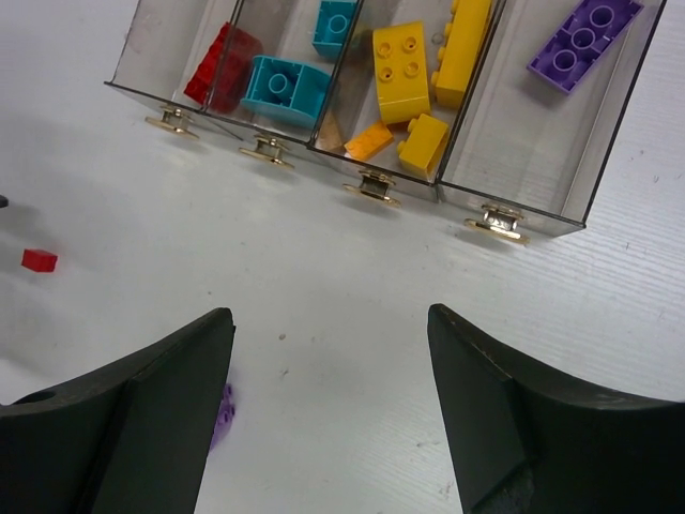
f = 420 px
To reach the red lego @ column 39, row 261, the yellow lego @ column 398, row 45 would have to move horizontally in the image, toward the left.
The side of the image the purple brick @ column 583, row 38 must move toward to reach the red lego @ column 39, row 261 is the left.
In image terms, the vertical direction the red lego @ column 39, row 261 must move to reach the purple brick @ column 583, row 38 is up.
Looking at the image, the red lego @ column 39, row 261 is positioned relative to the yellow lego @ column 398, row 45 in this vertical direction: down.
